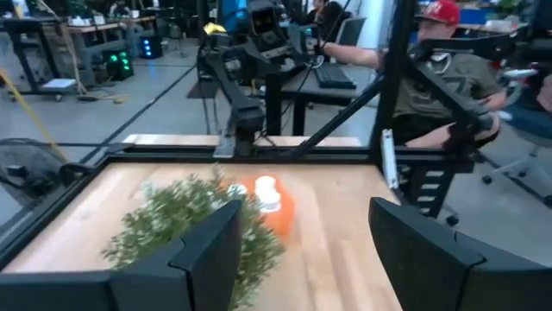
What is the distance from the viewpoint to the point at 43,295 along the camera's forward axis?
3.5 centimetres

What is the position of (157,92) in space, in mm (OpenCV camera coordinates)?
(-1858, -1006, 4271)

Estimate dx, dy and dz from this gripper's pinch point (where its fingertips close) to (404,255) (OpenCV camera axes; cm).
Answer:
(2.7, 0.9, -2.8)

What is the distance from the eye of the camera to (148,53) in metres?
5.626

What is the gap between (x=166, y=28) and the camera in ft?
19.273

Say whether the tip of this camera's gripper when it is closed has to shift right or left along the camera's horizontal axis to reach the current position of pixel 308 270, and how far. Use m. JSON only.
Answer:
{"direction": "right", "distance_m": 0.039}

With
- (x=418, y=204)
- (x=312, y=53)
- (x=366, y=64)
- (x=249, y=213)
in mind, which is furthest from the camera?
(x=366, y=64)

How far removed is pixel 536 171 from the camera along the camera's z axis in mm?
2371

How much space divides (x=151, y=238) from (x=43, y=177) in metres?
1.742

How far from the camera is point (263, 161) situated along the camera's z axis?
2.508 feet

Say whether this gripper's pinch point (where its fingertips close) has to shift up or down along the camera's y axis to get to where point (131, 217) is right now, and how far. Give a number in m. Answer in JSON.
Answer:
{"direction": "down", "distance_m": 0.041}

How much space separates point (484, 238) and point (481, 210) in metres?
0.330

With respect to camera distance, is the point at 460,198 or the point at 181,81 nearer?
the point at 460,198

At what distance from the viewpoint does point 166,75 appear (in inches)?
201.01

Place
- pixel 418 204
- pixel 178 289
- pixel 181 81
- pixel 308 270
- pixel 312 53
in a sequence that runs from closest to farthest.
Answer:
1. pixel 178 289
2. pixel 308 270
3. pixel 312 53
4. pixel 418 204
5. pixel 181 81

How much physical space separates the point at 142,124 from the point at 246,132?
9.506ft

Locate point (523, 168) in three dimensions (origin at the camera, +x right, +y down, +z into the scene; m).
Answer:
(2.151, 0.092, 2.428)

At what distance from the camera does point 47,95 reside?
13.118 ft

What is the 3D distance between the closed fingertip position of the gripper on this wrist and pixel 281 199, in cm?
46.4

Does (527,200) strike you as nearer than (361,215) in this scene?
No

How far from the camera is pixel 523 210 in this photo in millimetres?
2051

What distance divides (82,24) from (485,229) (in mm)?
5640

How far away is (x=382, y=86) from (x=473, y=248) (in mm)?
680

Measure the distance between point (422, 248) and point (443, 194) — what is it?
878mm

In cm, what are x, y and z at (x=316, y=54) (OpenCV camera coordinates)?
(7.2, -19.4, 52.3)

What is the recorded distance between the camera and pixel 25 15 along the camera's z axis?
3573 millimetres

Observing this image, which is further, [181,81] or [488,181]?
[181,81]
